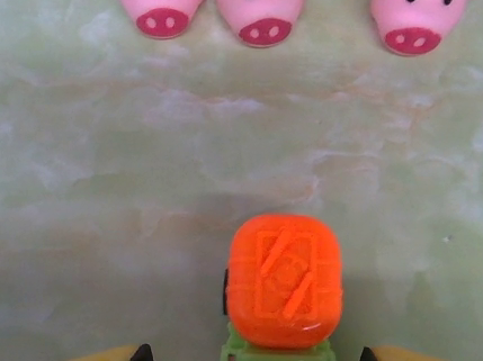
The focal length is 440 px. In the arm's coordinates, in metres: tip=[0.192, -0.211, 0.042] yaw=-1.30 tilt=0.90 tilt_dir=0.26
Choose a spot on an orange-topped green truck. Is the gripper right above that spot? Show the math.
Orange-topped green truck: pixel (285, 306)
Where the gripper would land: (257, 341)
Error right in the image: about 0.006 m
Error up in the image: about 0.007 m
Image right, in the arm's axes = (cos(yaw), sin(yaw)) = (cos(-1.30), sin(-1.30)) = (0.267, -0.964)
Image up, in the arm's axes = (-sin(yaw), cos(yaw)) = (0.964, 0.267)
Move = error right * image right + error up * image up = 0.006 * (0.267, -0.964) + 0.007 * (0.964, 0.267) = (0.008, -0.004) m
New position = tip + move = (0.192, -0.211) + (0.008, -0.004) = (0.200, -0.215) m
Distance to move = sqrt(0.008^2 + (-0.004)^2) = 0.009 m
Lined up (within 0.02 m)? 0.009 < 0.02, so yes
